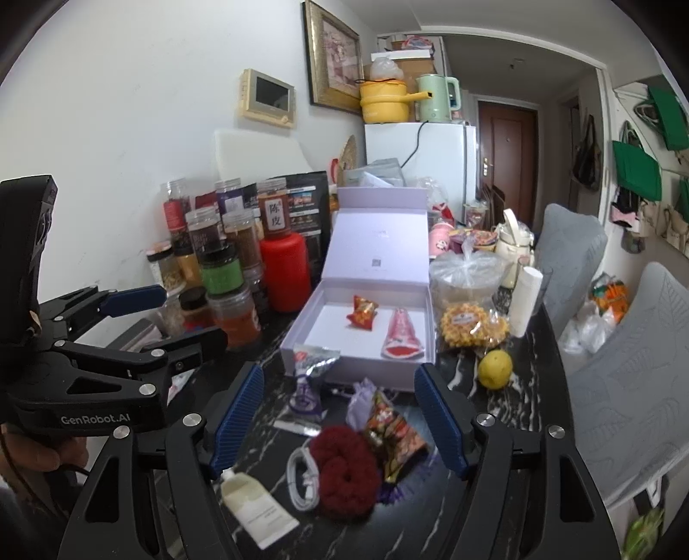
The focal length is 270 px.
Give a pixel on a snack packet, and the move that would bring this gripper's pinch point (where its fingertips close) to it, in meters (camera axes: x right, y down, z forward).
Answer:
(394,435), offset (0.055, 0.105, 0.106)

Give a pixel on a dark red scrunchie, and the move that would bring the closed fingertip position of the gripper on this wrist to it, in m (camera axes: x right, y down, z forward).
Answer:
(342,471), offset (0.002, 0.136, 0.088)

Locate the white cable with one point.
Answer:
[301,478]

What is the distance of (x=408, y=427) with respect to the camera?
0.827 ft

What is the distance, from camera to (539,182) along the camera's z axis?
2.614 metres

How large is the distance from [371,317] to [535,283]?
309 millimetres

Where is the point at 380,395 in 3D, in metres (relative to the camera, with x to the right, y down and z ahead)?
(0.050, 0.122, 0.301)

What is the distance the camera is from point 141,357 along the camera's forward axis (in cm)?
9.1

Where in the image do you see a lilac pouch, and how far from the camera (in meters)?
[360,405], 0.306 meters

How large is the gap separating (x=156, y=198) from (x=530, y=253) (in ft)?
2.802

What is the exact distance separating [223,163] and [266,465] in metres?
0.621

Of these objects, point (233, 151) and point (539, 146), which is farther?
point (539, 146)

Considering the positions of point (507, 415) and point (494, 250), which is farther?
point (494, 250)

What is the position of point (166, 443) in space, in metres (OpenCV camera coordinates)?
(-0.054, 0.047, 0.060)

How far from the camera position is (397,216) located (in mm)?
606

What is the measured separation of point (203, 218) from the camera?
1.348ft

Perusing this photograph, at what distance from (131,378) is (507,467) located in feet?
0.466

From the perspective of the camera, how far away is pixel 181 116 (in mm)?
409

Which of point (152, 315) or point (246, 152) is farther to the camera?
point (246, 152)

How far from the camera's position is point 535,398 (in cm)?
29.6

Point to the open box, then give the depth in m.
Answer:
(310, 327), 0.487 m

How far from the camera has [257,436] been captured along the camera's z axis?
301 millimetres
